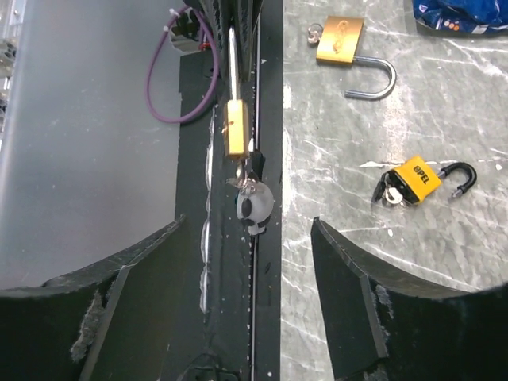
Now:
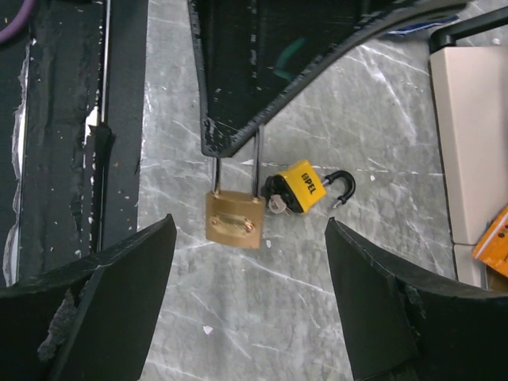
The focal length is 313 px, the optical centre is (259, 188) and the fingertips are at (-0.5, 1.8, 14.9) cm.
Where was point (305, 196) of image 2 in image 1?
[419, 186]
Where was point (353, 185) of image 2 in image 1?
[473, 174]
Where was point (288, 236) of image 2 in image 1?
[409, 225]
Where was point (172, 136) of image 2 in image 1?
[304, 152]
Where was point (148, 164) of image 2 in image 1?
[287, 174]
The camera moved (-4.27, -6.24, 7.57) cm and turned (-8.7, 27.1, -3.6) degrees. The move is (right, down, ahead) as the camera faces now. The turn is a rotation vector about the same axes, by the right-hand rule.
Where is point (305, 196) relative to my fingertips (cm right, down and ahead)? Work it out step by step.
Same point in image 1: (419, 186)
Lens distortion: small
With the camera's turn undone = (419, 186) rotated by (8.7, -27.1, 3.6) degrees = (261, 145)
Shift in y = 145 - 196 = -51 px
Pixels from centre = 145 - 188 = -43 px
Depth = (focal length · move down - pixels from centre · move ahead) / shift = (313 · (-6.24) - (-43) · 7.57) / (-51) = (-1953.12 - (-325.51)) / (-51) = -1627.61 / (-51) = 31.9 cm
Right of the camera = (x - centre x) · depth / focal length = (305 - 259) · 31.9 / 313 = 4.7 cm
Down from the camera = (y - centre y) · depth / focal length = (196 - 188) · 31.9 / 313 = 0.8 cm
Offset = (right, down, depth) - fingertips = (4.7, 0.8, 31.9) - (-0.5, 1.8, 14.9) = (5.2, -1.0, 17.0) cm
Is that point where the fingertips would close? no
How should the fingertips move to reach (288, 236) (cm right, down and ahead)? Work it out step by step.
Same point in image 1: (409, 225)
Lens distortion: small
With the camera's turn undone = (409, 225) rotated by (8.7, -27.1, 3.6) degrees = (249, 179)
Shift in y = 179 - 236 = -57 px
Pixels from centre = 179 - 188 = -9 px
Depth = (focal length · move down - pixels from centre · move ahead) / shift = (313 · (-6.24) - (-9) · 7.57) / (-57) = (-1953.12 - (-68.13)) / (-57) = -1884.99 / (-57) = 33.1 cm
Right of the camera = (x - centre x) · depth / focal length = (288 - 259) · 33.1 / 313 = 3.1 cm
Down from the camera = (y - centre y) · depth / focal length = (236 - 188) · 33.1 / 313 = 5.1 cm
Offset = (right, down, depth) - fingertips = (3.1, 5.1, 33.1) - (-0.5, 1.8, 14.9) = (3.6, 3.3, 18.2) cm
Is that point where the fingertips would close? no
